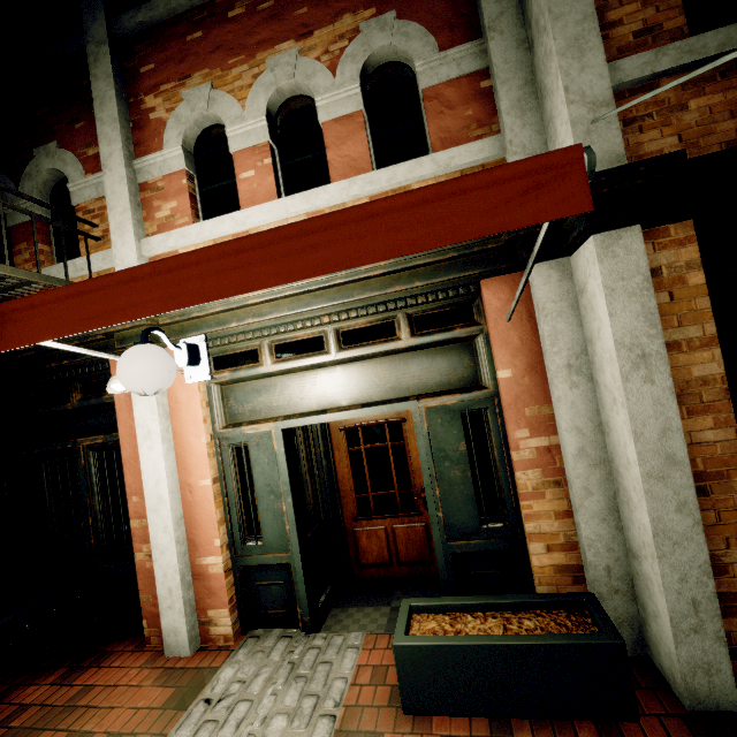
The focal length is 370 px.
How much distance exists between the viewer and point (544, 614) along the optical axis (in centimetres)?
269

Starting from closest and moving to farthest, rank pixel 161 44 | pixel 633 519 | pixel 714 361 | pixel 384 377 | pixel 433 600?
1. pixel 714 361
2. pixel 633 519
3. pixel 433 600
4. pixel 384 377
5. pixel 161 44

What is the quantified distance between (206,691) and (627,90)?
5.68 meters

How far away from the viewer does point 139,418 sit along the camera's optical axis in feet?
12.5

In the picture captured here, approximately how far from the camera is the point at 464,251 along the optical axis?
10.1ft

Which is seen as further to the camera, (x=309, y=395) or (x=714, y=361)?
(x=309, y=395)

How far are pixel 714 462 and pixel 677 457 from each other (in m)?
0.33

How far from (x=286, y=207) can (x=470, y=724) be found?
434 centimetres

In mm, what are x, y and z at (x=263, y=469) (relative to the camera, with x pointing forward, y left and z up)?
(3846, 1100, -1052)

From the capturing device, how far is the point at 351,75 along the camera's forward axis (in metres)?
3.50

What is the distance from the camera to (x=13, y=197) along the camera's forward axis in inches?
173

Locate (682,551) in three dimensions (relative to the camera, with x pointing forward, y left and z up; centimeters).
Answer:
(235, -200, -116)

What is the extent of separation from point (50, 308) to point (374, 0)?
3.94 m

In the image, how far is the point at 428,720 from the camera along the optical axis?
2.54 m

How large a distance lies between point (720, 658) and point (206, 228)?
5.21 metres

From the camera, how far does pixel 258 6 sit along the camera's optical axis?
12.3 ft

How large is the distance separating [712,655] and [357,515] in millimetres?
3340

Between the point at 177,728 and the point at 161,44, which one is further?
the point at 161,44

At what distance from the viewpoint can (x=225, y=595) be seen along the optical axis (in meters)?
3.73

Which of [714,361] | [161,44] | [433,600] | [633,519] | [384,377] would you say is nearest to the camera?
[714,361]

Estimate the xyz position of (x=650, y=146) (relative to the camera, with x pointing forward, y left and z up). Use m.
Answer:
(2.56, -1.95, 1.54)

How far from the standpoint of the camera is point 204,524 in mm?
3791

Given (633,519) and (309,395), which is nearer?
(633,519)
